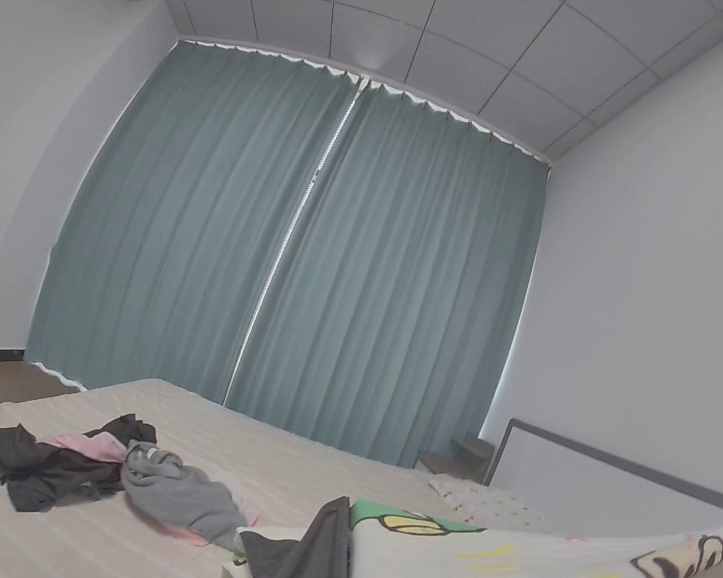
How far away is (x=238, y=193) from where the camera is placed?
1.902 metres

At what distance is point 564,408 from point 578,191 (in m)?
1.464

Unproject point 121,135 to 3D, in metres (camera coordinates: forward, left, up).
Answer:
(1.881, 1.792, 1.259)

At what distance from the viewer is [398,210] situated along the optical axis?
2020mm

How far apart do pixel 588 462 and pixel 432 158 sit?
204.5 cm

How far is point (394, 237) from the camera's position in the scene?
198.0 cm

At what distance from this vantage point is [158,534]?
40.6 centimetres

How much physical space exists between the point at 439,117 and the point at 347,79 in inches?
29.53

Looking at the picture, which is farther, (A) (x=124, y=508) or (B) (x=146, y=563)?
(A) (x=124, y=508)

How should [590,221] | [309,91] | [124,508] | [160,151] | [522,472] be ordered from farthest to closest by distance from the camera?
[309,91] → [160,151] → [590,221] → [522,472] → [124,508]

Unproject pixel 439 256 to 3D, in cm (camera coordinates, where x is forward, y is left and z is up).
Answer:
(200.0, -50.5, 22.0)

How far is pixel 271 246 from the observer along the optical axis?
1861 millimetres

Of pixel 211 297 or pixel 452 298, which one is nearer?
pixel 211 297

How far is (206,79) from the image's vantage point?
205.3 centimetres

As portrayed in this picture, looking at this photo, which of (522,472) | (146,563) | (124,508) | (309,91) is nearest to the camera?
(146,563)

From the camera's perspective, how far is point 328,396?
5.712 feet

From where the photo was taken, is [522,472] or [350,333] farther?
[350,333]

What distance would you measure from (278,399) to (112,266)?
1.449 m

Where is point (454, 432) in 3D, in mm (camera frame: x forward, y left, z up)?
(1823, -624, -927)

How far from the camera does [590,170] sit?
1.766m

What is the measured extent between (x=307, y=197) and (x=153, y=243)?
1.045 m

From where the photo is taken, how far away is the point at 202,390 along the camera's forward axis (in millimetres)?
1641

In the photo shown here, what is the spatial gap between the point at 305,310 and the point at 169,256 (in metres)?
0.959
